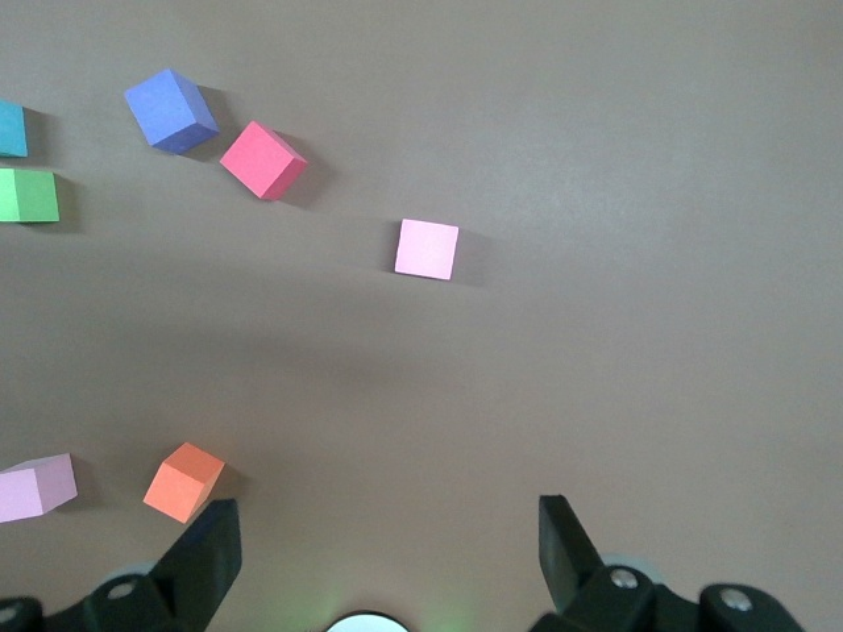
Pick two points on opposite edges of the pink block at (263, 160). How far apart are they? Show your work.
True size ≈ 6.3 cm
Edge pixels: (244, 183), (282, 139)
Size in pixels = √((282 - 244)² + (183 - 139)²) = 58 px
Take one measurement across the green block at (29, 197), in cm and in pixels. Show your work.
True size ≈ 5.9 cm
Edge pixels: (29, 170), (29, 221)
Size in pixels = 221 - 170 = 51 px
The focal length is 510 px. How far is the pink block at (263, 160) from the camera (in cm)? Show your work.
Depth = focal length · true size / size in pixels = 510 · 6.3 / 58 = 55.4 cm
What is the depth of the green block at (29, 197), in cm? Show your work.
Depth = focal length · true size / size in pixels = 510 · 5.9 / 51 = 59.0 cm
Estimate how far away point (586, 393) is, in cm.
63.7
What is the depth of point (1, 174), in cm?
56.2
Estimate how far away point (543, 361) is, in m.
0.633
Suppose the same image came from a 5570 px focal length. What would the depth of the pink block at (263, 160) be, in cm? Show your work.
Depth = focal length · true size / size in pixels = 5570 · 6.3 / 58 = 605.0 cm
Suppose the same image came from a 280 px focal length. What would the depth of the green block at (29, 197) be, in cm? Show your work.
Depth = focal length · true size / size in pixels = 280 · 5.9 / 51 = 32.4 cm
